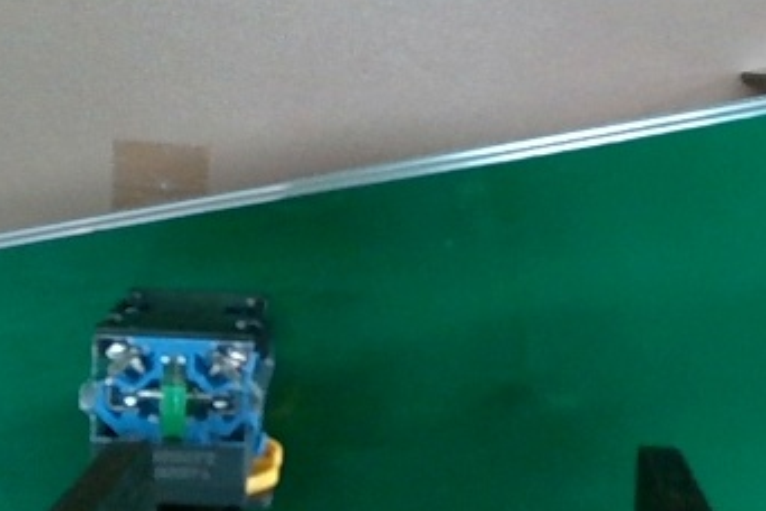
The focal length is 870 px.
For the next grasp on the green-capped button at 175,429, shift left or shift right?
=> I'd say left.
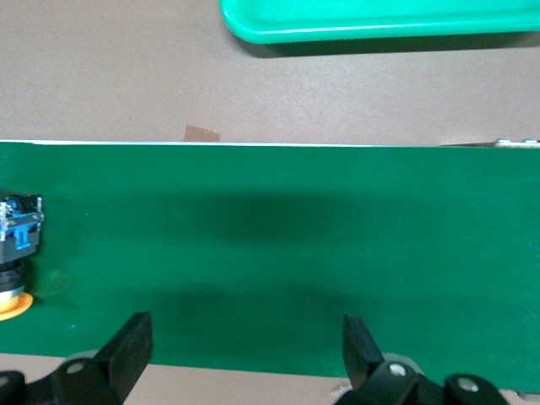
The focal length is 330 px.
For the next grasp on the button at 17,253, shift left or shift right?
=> I'd say left.
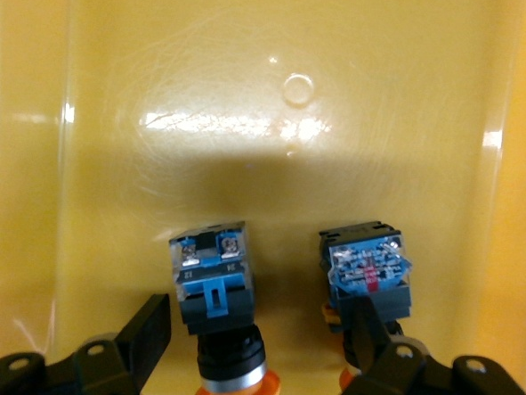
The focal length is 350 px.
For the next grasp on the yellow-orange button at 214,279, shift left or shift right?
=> I'd say left.
